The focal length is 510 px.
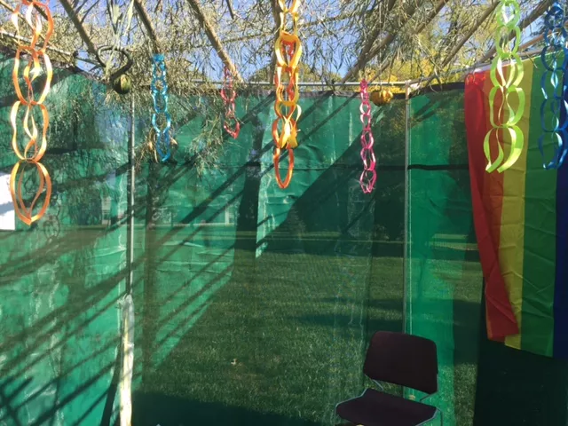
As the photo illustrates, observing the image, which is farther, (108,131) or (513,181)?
(108,131)

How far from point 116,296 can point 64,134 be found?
3.12ft

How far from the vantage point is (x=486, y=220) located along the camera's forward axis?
8.32 ft

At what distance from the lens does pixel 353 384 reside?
9.90ft

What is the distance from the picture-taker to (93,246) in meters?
2.77

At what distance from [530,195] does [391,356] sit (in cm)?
107

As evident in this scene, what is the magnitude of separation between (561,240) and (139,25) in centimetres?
216

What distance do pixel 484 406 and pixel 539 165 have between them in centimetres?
124

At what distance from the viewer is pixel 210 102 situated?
2.96 meters

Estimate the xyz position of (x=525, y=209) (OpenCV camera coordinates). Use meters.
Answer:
(1.13, -0.02, 2.37)

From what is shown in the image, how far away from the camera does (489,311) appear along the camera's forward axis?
8.22ft

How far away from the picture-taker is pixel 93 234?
2.76m

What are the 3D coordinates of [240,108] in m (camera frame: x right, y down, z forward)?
(-0.26, -0.62, 3.00)

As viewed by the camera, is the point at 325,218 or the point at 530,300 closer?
the point at 530,300

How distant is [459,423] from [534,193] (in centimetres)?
130

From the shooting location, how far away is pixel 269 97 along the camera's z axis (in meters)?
3.04

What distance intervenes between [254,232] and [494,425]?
1.62 m

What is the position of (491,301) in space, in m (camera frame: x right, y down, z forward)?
(1.02, 0.43, 2.50)

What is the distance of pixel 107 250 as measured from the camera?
9.32 feet

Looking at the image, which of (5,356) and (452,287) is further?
(452,287)

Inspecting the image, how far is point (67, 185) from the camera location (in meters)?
2.61
